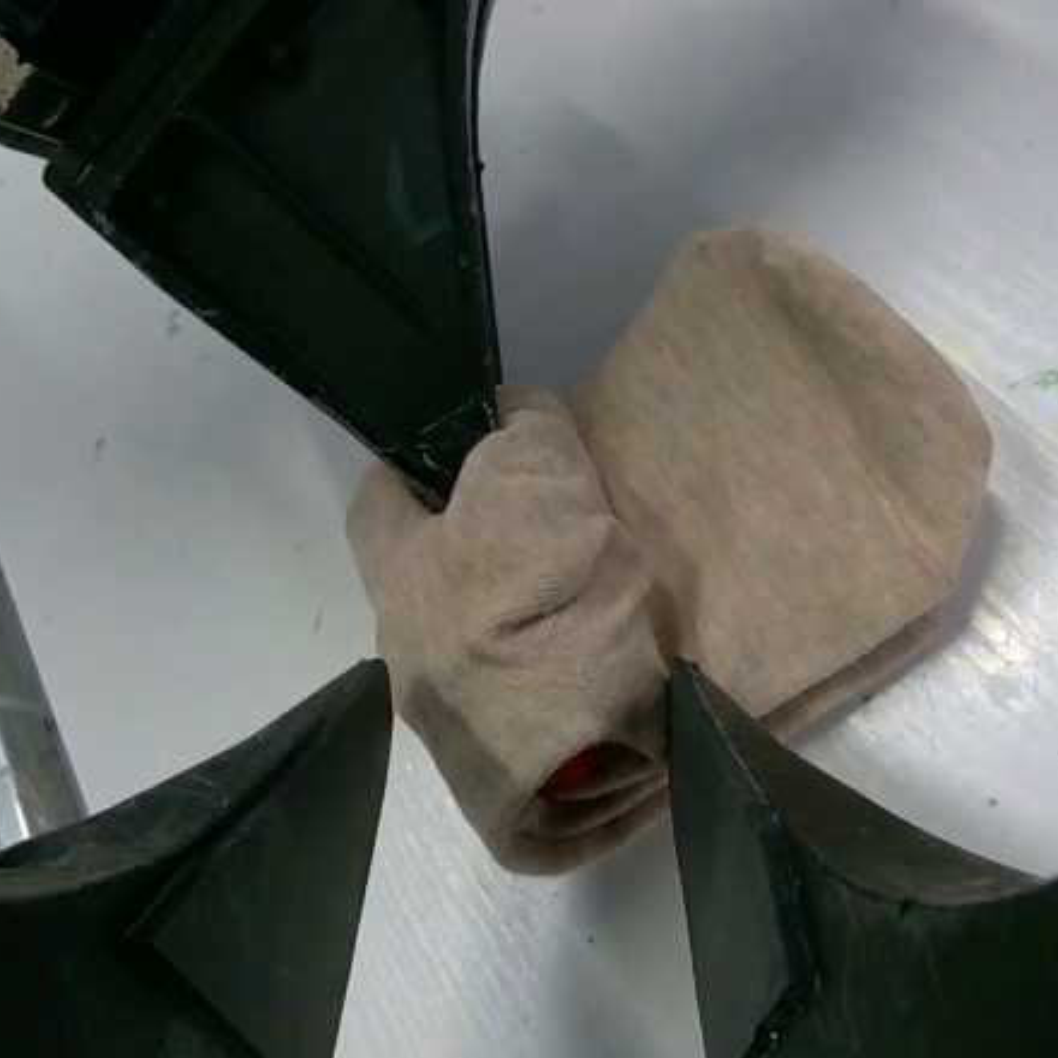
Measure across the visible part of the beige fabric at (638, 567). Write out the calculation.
Actual span ≈ 10.6 cm
Endpoints: (415, 727), (936, 355)
Span in pixels = √((936 - 415)² + (727 - 355)²) = 640 px
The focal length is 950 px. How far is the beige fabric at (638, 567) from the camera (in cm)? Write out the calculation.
Depth = focal length × actual span / span in pixels = 950 × 10.6 / 640 = 15.7 cm
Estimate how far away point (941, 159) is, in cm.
18.3
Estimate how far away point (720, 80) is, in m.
0.213
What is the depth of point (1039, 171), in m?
0.174
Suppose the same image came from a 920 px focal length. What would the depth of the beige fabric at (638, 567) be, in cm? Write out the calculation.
Depth = focal length × actual span / span in pixels = 920 × 10.6 / 640 = 15.2 cm
